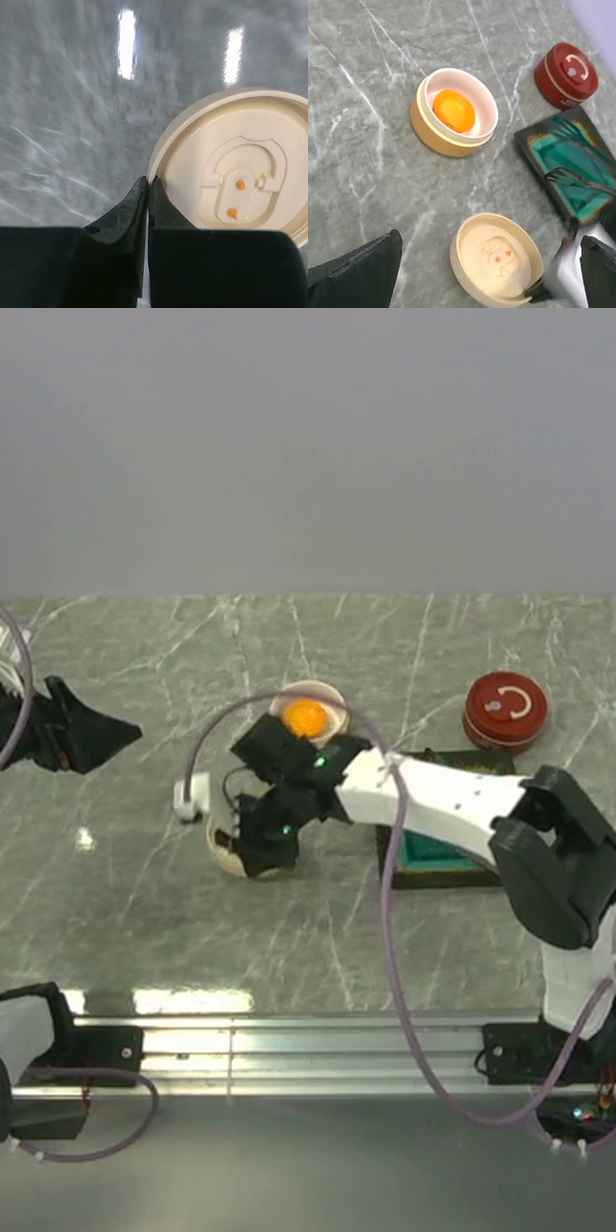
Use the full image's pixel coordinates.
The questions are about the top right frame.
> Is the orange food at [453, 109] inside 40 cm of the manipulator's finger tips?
Yes
